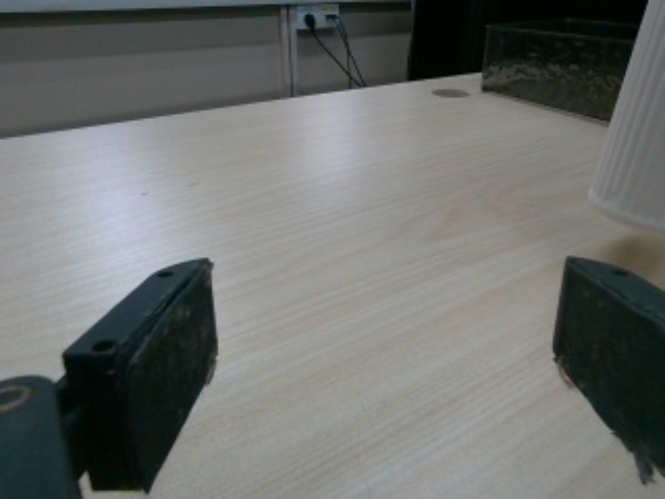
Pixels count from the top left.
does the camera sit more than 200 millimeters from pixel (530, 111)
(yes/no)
Yes
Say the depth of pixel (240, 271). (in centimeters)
I'd estimate 22.4 centimeters.
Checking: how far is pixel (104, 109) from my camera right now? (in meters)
About 1.405 meters from the camera.
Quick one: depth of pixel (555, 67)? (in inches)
That's 17.9 inches.
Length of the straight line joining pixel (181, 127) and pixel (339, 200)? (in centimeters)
About 22.4 centimeters.
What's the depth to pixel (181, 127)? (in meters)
Somewhere near 0.438 meters.
